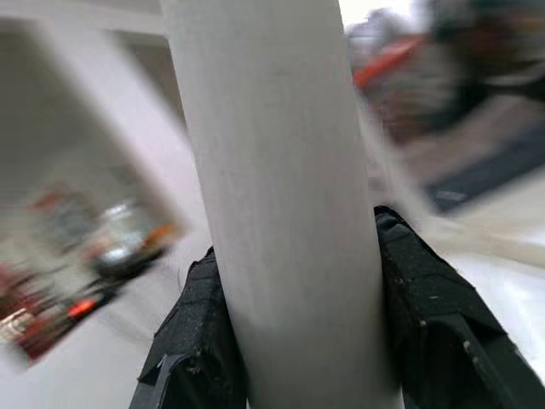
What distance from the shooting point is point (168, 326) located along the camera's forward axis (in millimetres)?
62

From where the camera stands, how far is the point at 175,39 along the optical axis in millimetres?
60

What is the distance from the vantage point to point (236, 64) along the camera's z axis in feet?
0.185

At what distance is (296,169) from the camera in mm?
58

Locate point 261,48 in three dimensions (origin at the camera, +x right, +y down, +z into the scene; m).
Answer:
(-0.001, -0.025, 0.056)

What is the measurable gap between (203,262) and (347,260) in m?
0.032

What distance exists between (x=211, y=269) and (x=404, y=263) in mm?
38

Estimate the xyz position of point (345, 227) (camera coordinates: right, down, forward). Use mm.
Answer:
(13, 5, 61)

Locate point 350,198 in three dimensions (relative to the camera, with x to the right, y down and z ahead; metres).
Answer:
(0.014, -0.001, 0.062)

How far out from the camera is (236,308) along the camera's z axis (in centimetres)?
6.7

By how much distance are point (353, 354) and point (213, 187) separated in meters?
0.040

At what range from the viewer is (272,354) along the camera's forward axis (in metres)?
0.065

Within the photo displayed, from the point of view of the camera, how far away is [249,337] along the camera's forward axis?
0.218 feet

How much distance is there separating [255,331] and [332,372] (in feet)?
0.054

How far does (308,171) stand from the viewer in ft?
0.193

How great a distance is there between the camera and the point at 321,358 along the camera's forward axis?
64 millimetres

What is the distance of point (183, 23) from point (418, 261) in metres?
0.059
